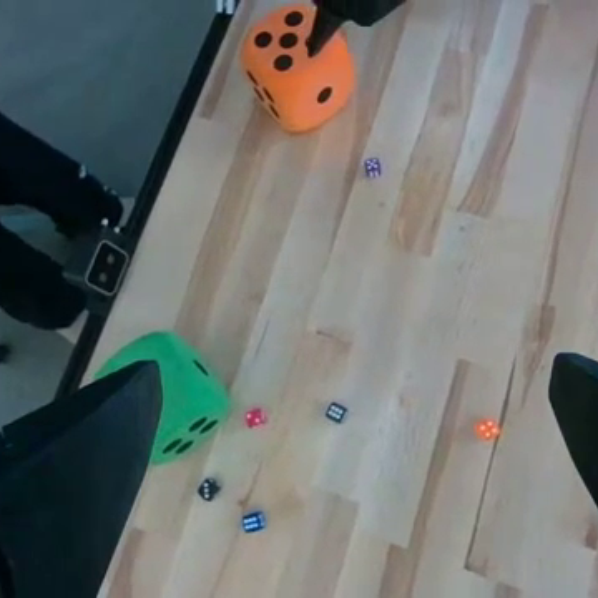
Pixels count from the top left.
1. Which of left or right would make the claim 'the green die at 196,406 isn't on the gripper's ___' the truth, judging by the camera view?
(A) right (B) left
A
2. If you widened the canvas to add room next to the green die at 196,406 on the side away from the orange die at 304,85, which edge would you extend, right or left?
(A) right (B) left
B
